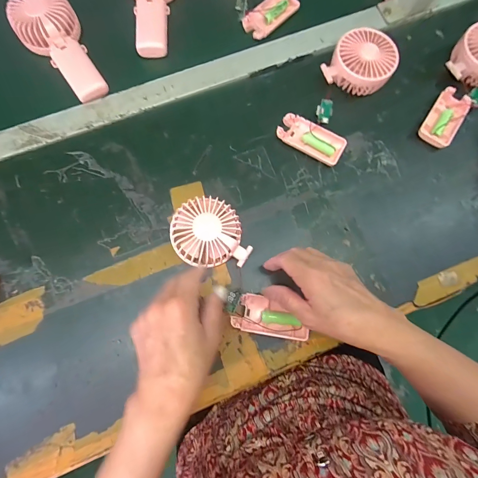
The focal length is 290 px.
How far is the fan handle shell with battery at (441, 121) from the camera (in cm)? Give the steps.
Edge pixels: (466, 94), (434, 147)
Actual size ~ 8.9 cm
Size in the image = sqrt((466 - 434)**2 + (147 - 94)**2) = 62 px
Distance = focal length * actual size / size in the image = 290 * 8.9 / 62 = 41.6 cm
